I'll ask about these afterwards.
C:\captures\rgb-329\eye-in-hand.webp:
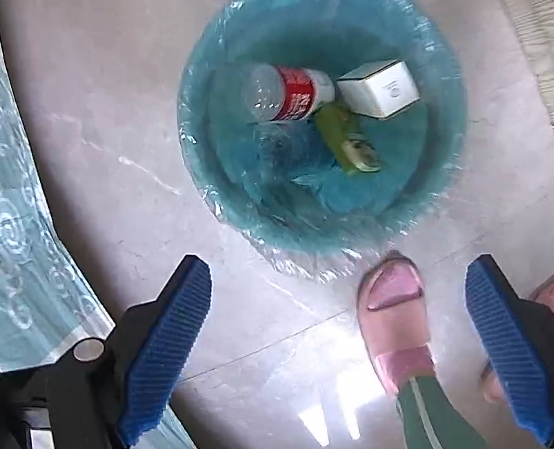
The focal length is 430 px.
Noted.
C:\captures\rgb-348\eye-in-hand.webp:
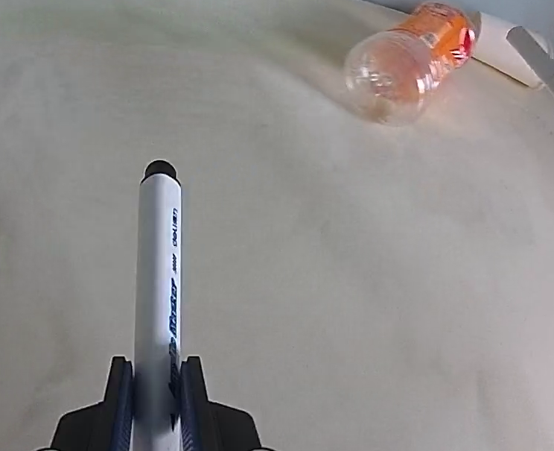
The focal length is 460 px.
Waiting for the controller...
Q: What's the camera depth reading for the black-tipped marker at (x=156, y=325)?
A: The black-tipped marker at (x=156, y=325) has a depth from the camera of 116 mm.
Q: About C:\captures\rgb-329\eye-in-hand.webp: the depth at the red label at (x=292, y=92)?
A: From the look of it, the red label at (x=292, y=92) is 429 mm from the camera.
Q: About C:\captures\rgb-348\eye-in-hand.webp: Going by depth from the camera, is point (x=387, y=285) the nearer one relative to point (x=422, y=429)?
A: No.
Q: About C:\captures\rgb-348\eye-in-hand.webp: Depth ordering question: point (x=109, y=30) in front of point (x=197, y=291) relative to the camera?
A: No.
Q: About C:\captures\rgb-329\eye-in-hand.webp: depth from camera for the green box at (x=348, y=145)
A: The distance between the lens and the green box at (x=348, y=145) is 444 mm.
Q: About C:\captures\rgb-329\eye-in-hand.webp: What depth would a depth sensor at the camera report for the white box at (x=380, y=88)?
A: Seen from the camera, the white box at (x=380, y=88) lies at a depth of 385 mm.
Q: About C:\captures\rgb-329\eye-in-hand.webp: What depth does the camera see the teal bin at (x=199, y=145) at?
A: The range from the camera to the teal bin at (x=199, y=145) is 340 mm.
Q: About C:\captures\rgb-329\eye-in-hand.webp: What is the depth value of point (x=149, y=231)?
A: Point (x=149, y=231) appears at a camera distance of 618 mm.
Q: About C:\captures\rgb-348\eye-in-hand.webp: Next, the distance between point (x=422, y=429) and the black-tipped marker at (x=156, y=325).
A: Straight-line distance, point (x=422, y=429) to the black-tipped marker at (x=156, y=325): 165 mm.
